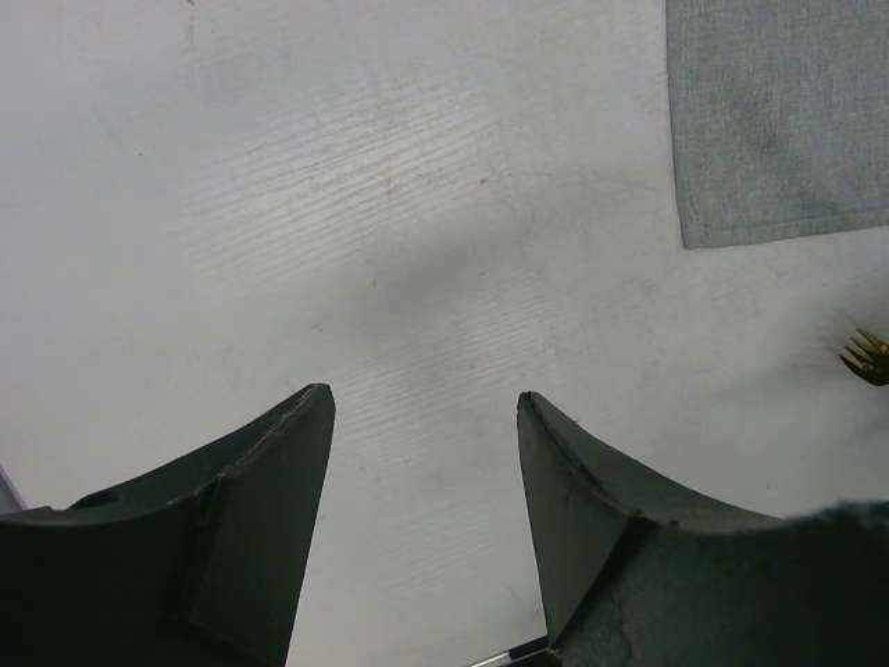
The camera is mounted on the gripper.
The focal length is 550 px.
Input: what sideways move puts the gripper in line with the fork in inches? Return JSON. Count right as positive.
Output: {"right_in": 9.8}
